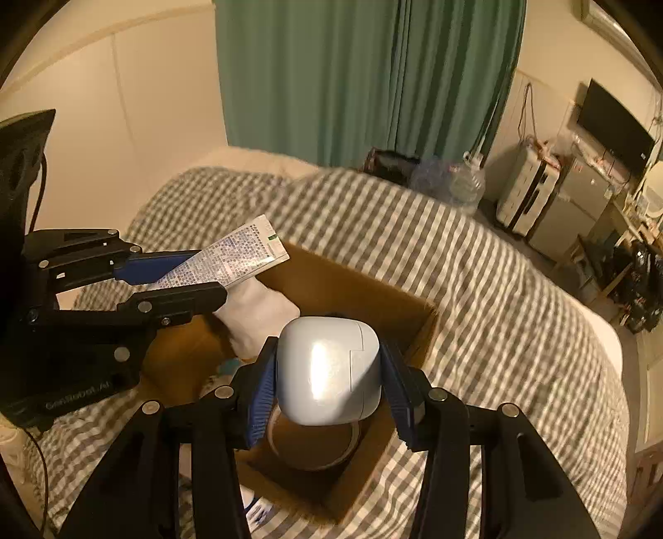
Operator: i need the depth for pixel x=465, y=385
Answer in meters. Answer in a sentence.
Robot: Seen from the camera, pixel x=465, y=385 lies at a depth of 0.276 m.
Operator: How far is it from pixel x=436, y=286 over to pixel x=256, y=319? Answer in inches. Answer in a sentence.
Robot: The actual distance between pixel x=436, y=286 and pixel x=256, y=319 is close to 8.4 in.
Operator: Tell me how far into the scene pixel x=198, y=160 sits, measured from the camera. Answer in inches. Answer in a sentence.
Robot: The distance from the camera to pixel x=198, y=160 is 27.5 in.
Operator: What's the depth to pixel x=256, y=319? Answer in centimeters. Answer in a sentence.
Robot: The z-distance from the camera to pixel x=256, y=319 is 23.5 cm.
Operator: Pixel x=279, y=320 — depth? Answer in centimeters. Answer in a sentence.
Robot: Pixel x=279, y=320 sits 25.0 cm from the camera.
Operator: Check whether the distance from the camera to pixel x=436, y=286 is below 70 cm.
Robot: yes
